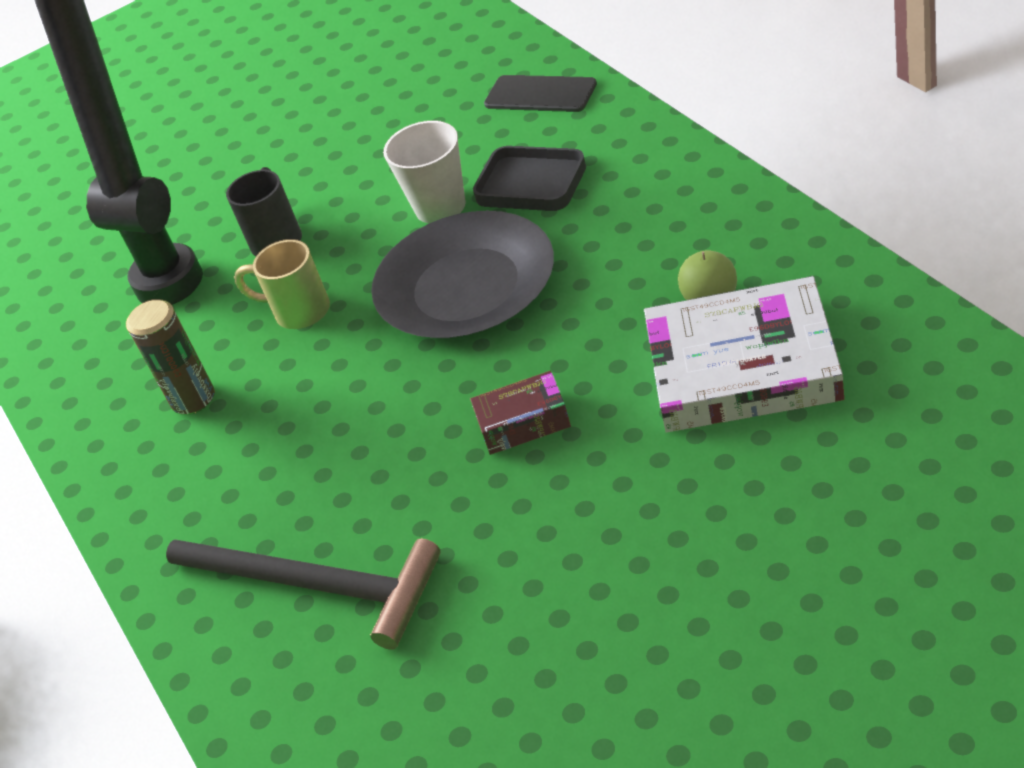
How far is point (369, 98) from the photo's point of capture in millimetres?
2022

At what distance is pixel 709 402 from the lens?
1.447 metres

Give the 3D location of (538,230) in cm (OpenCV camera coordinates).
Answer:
(3.1, -17.9, 170.6)

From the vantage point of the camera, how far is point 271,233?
1.790 m

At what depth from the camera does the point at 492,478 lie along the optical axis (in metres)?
1.483

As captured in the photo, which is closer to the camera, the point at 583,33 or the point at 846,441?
the point at 846,441

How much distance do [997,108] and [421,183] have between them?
172.2cm

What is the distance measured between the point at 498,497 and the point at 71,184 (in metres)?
0.914

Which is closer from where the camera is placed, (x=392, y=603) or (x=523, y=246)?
(x=392, y=603)

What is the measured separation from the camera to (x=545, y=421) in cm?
149.3

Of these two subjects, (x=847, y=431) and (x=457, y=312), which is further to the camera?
(x=457, y=312)

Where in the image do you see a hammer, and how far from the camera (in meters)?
[325, 579], 1.407 meters

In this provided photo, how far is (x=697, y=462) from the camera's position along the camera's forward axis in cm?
143.9

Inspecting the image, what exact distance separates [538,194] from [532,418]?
0.401 meters

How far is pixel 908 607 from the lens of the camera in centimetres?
127.3

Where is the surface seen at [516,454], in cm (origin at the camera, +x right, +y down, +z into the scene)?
(0.5, 7.2, 149.9)

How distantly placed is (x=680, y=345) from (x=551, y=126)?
19.47 inches

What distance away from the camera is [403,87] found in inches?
79.65
